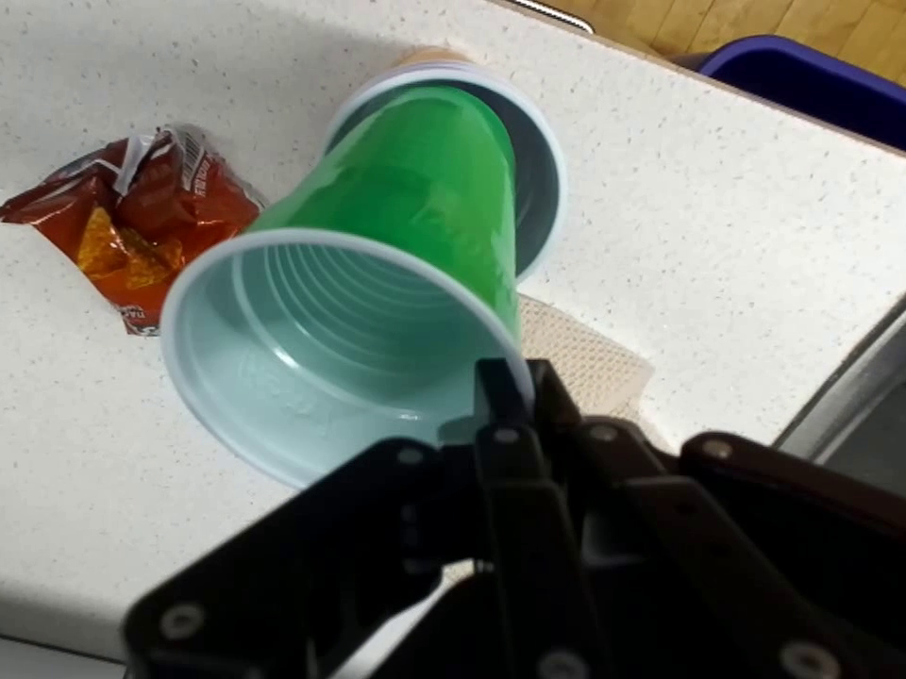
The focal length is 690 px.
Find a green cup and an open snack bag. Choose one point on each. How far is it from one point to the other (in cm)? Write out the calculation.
Green cup: at (431, 189), depth ≈ 15.8 cm
Open snack bag: at (187, 192), depth ≈ 34.3 cm
Offset in the image plane ≈ 11.6 cm
Depth offset = 34.3 - 15.8 = 18.5 cm
Total distance = √(offset in the image plane² + depth offset²) = √(11.6² + 18.5²) = 21.8 cm
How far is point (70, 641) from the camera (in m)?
0.646
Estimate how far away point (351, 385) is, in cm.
19.8
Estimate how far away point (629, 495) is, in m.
0.102
